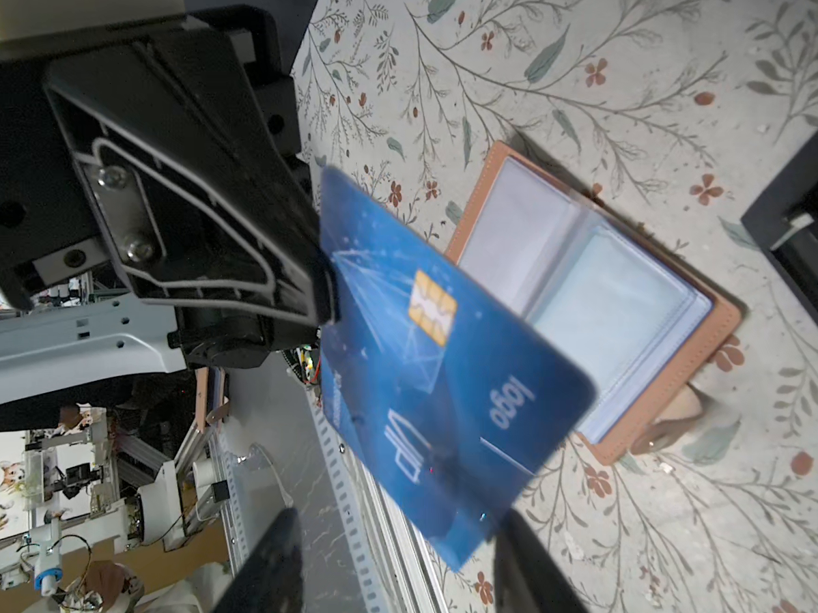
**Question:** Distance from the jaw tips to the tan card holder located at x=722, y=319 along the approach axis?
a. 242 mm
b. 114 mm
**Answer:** b

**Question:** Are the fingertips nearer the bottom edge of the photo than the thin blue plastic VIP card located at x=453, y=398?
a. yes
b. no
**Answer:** a

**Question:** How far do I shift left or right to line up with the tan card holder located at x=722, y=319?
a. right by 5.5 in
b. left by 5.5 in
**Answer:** a

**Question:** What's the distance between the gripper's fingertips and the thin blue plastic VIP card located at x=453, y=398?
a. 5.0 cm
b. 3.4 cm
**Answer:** b

